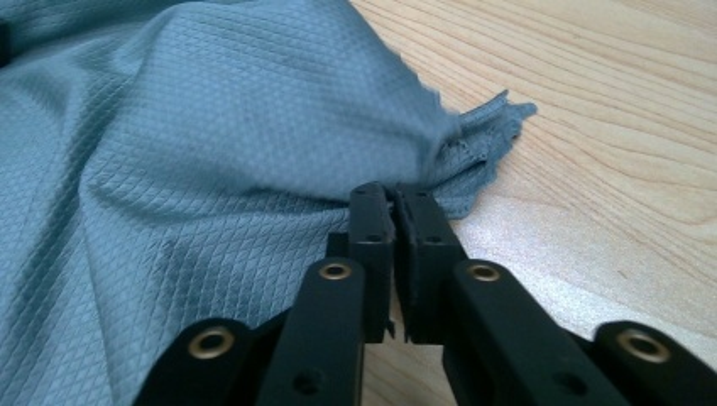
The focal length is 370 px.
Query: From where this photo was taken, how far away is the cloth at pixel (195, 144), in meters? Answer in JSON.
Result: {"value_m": 0.098}
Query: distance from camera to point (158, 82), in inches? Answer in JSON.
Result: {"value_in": 4.2}
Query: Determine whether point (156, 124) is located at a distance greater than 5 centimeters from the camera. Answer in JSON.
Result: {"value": true}
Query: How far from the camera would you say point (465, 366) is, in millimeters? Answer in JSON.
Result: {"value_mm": 65}
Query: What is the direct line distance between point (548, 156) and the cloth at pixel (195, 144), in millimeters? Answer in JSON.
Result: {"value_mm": 110}
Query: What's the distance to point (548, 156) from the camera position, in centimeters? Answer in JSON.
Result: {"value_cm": 12.2}
